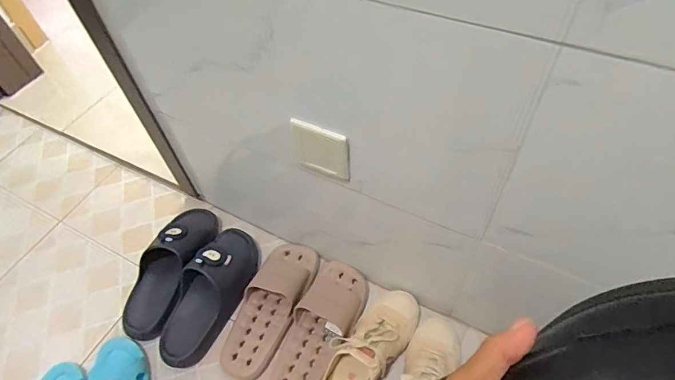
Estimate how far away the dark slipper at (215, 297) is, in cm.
80.6
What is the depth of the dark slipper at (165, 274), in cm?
84.0
